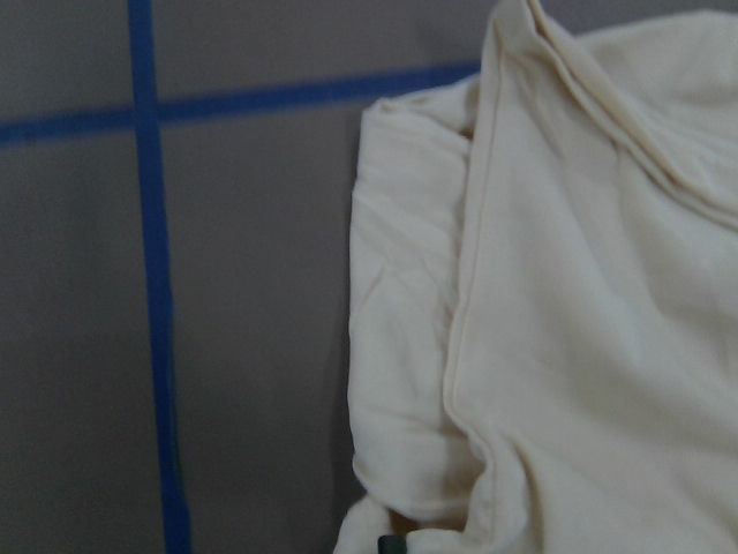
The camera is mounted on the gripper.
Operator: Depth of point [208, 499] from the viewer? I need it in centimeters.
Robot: around 20.6 cm
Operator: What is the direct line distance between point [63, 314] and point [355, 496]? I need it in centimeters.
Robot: around 13.7 cm
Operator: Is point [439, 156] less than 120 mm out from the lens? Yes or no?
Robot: no
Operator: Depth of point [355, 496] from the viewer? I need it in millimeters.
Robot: around 204 mm
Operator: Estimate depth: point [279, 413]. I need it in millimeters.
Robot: around 209 mm
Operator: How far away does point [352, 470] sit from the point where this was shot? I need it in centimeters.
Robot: around 20.5 cm
